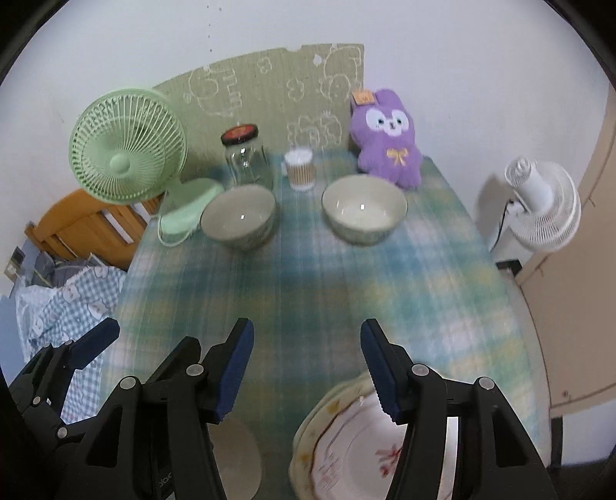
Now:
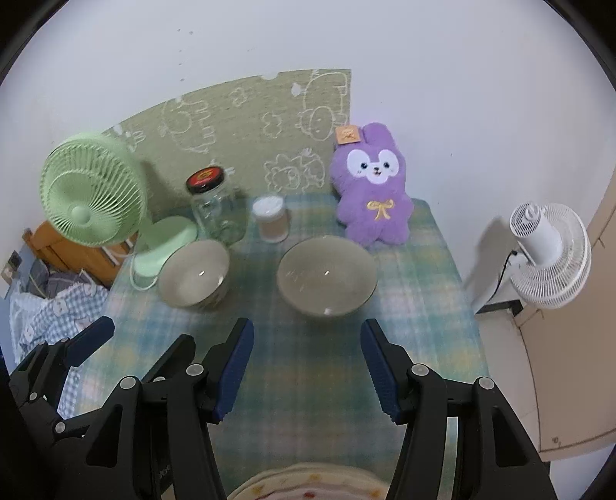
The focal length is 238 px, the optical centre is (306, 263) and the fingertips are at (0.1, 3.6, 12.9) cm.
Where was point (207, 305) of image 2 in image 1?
[255, 239]
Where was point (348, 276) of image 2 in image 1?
[382, 205]
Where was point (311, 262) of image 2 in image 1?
[347, 197]
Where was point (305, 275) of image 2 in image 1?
[344, 206]
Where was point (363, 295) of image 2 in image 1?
[398, 217]
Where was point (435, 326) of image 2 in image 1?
[456, 250]
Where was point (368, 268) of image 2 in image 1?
[399, 198]
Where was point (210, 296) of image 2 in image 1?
[260, 228]
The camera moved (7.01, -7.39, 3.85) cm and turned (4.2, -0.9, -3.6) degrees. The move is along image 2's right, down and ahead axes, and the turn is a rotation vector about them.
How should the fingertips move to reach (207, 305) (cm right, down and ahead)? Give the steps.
Same point in image 1: (255, 239)
Lens distortion: too large to triangulate
Estimated depth ≈ 30.5 cm
Right of the camera ≈ -13.7 cm
Down from the camera ≈ 5.9 cm
From the fingertips = (right, down, depth) - fingertips = (-13.7, 5.9, 30.5) - (0.1, 3.6, 12.9) = (-13.8, 2.3, 17.6) cm
Between the fingers? no
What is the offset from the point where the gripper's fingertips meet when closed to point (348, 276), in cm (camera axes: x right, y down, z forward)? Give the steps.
Same point in image 1: (382, 205)
Lens distortion: small
Corrected for the turn = (382, 205) rotated by (-4.2, 0.9, 3.6) degrees = (388, 228)
Shift in y = 228 - 276 = -48 px
Pixels from centre = 228 - 263 = -35 px
Depth = (focal length * move down - pixels from centre * move ahead) / shift = (238 * (-7.39) - (-35) * 3.85) / (-48) = (-1758.82 - (-134.75)) / (-48) = -1624.07 / (-48) = 33.8 cm
Right of the camera = (x - centre x) * depth / focal length = (348 - 306) * 33.8 / 238 = 6.0 cm
Down from the camera = (y - centre y) * depth / focal length = (276 - 263) * 33.8 / 238 = 1.8 cm
From the fingertips = (right, down, depth) - fingertips = (6.0, 1.8, 33.8) - (0.1, 3.6, 12.9) = (5.9, -1.8, 20.9) cm
Between the fingers? no
